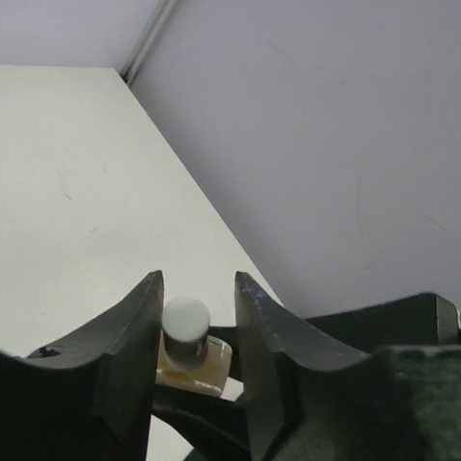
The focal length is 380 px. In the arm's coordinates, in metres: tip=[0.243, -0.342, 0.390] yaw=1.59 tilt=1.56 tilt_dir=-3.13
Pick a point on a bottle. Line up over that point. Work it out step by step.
Bottle: pixel (193, 357)
Going straight down, the gripper lands at: (11, 436)
Gap right in the picture: about -0.003 m
Gap up in the picture: about -0.033 m (measured in the arm's xy plane; from this camera angle, the point appears above the landing spot)
Picture right, in the arm's axes = (cos(yaw), sin(yaw)) = (cos(1.59), sin(1.59)) = (-0.019, 1.000)
Picture up, in the arm's axes = (-sin(yaw), cos(yaw)) = (-1.000, -0.019)
Move = gap right * picture right + gap up * picture up = -0.003 * (-0.019, 1.000) + (-0.033) * (-1.000, -0.019) = (0.033, -0.002) m
Goal = tip + move = (0.243, -0.342) + (0.033, -0.002) = (0.276, -0.344) m
Distance to move = sqrt(0.033^2 + (-0.002)^2) = 0.033 m
Lined up before moving (within 0.02 m)? 0.033 >= 0.02, so no
